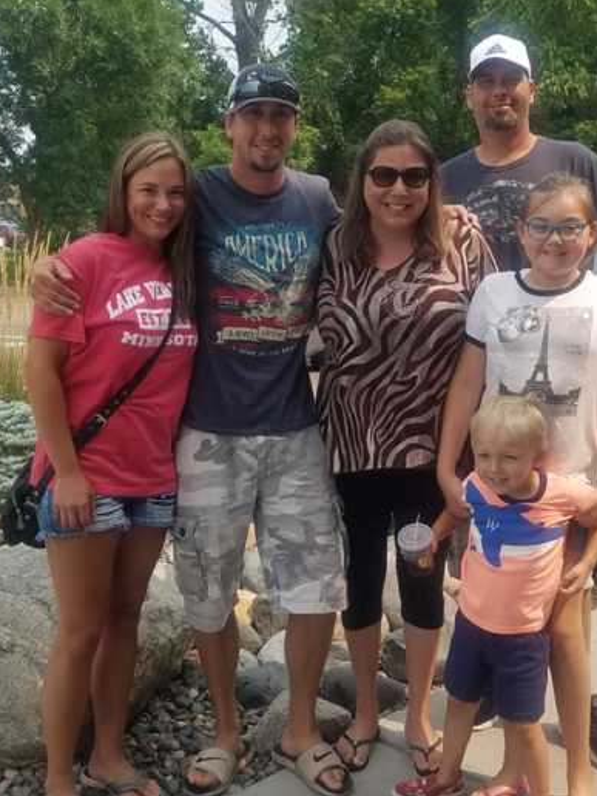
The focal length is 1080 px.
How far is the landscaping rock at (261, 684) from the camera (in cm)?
355.8
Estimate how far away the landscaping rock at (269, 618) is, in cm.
409.0
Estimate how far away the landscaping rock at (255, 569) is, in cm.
437.9
